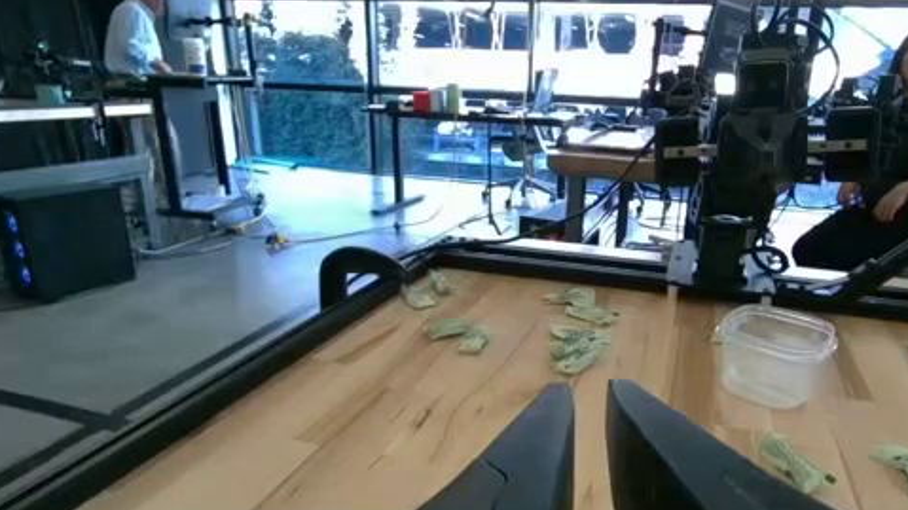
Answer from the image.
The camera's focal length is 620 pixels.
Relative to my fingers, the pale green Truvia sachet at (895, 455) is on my right.
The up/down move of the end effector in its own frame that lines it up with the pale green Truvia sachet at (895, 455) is nineteen centimetres down.
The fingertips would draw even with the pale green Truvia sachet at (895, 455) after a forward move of twenty-seven centimetres.
